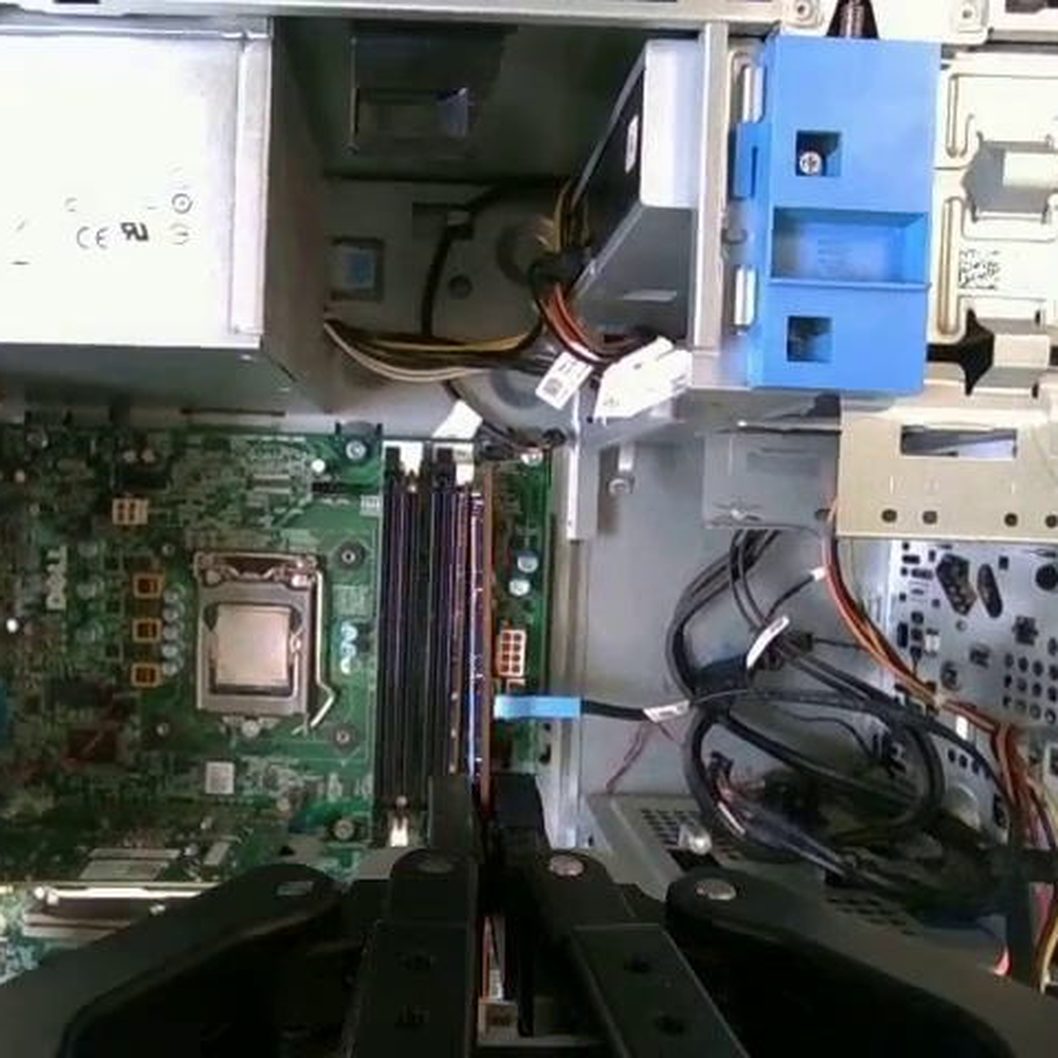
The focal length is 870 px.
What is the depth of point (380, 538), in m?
0.36
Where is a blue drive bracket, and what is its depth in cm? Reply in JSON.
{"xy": [832, 170], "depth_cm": 20.5}
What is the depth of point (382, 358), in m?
0.35
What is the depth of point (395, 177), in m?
0.36
